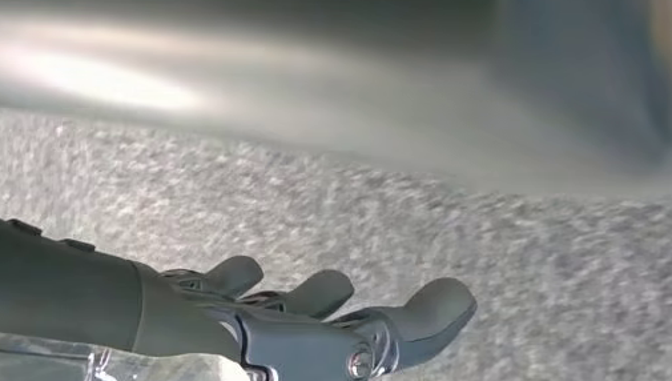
- depth at the surface at (116, 215): 115.9 centimetres
- depth of the surface at (129, 192): 112.2 centimetres
- depth reading for the surface at (200, 184): 100.7 centimetres
- the surface at (310, 183) distance from lens: 87.2 centimetres
- measured depth of the surface at (11, 148): 134.8 centimetres
